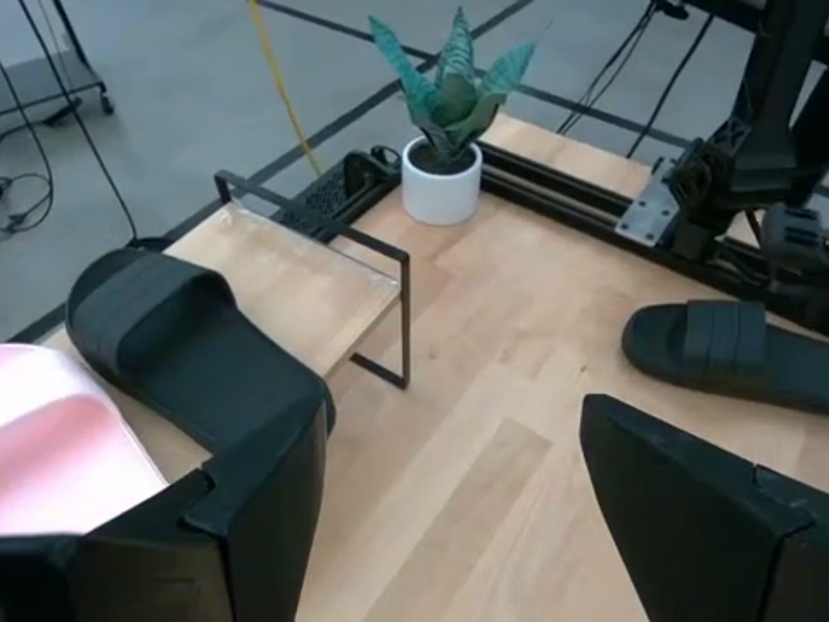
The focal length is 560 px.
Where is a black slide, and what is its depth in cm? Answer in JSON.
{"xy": [702, 344], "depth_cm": 52.9}
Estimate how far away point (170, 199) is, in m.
2.141
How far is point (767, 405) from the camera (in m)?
0.548
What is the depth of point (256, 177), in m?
2.224
